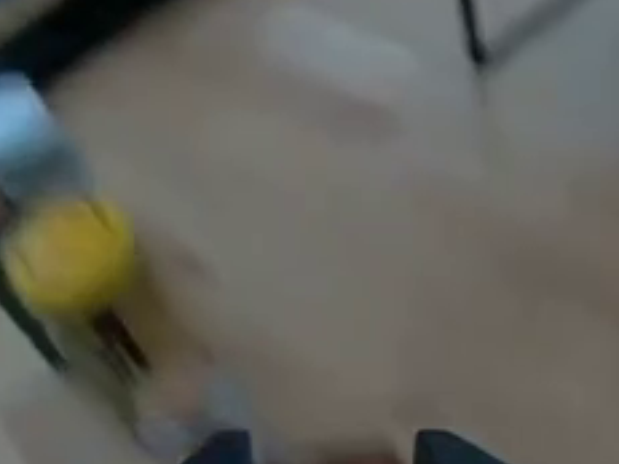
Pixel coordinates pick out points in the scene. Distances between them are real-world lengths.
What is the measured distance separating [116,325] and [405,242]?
15.4 centimetres

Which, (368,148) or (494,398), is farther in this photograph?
(368,148)

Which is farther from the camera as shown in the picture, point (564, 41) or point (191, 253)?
point (564, 41)

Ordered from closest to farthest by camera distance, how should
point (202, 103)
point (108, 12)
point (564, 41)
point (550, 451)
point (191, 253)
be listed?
point (550, 451)
point (191, 253)
point (564, 41)
point (202, 103)
point (108, 12)

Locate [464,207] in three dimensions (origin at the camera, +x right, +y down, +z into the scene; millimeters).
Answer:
(72, -10, 416)

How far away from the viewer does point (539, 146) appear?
43.2 cm

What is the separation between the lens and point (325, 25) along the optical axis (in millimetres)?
562

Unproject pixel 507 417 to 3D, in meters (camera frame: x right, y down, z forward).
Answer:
(0.075, 0.071, 0.333)

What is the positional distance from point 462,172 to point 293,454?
0.550 feet

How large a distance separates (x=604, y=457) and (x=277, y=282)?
17.0cm

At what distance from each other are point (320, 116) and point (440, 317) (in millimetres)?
167

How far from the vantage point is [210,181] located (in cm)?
48.7

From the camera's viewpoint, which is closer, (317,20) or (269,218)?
(269,218)

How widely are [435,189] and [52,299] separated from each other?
0.674ft

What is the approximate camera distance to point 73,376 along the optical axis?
16.21 inches

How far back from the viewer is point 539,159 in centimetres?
42.6

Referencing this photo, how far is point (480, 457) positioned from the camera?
9.2cm

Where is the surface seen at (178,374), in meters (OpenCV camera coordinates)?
(-0.049, 0.052, 0.315)

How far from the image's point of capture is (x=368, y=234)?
423 millimetres

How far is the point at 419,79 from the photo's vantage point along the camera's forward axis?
49.6 centimetres

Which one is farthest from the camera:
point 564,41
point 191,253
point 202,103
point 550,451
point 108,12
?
point 108,12

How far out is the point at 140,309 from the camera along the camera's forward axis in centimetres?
31.6

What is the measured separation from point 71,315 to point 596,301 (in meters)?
0.208
